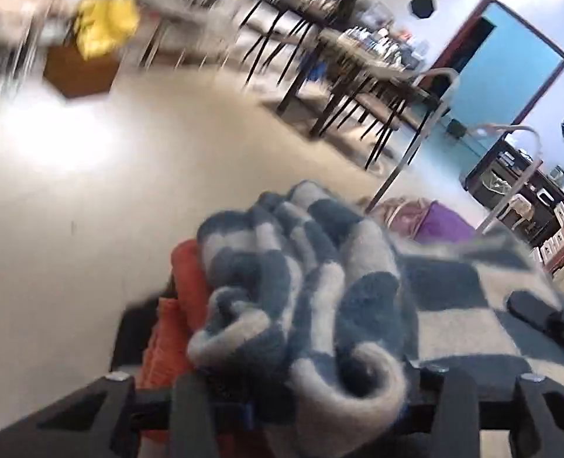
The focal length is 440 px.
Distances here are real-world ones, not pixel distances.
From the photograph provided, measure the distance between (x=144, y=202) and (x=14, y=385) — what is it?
1.051 meters

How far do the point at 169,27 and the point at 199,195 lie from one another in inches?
54.10

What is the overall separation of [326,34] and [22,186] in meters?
2.315

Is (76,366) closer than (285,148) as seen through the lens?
Yes

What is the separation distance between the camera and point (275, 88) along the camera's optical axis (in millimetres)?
3784

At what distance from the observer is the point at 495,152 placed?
430.7 cm

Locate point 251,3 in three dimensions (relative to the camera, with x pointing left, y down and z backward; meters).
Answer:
(0.290, -1.919, -3.354)

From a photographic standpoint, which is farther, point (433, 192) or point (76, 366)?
point (433, 192)

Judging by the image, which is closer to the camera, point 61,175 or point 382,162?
point 61,175

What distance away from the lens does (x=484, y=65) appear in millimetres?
4211

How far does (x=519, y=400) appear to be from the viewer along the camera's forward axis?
0.079m

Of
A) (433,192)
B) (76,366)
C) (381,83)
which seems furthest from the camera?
(433,192)

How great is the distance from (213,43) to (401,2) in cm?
242.9

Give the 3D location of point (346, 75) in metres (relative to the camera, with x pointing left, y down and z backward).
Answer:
(-0.460, -1.135, -3.052)

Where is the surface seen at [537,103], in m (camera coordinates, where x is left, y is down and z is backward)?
(-2.708, -1.392, -3.955)

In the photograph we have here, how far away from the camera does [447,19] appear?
13.558 ft

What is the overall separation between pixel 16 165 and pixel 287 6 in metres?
2.746

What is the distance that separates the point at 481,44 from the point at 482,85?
475 mm

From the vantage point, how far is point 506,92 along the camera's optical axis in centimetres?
418.3

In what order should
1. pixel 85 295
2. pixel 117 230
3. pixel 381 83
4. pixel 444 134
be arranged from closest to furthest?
pixel 85 295 → pixel 117 230 → pixel 381 83 → pixel 444 134

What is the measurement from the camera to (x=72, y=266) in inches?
56.22

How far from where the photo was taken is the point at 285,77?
12.576 ft

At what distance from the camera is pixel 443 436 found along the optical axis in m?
0.068
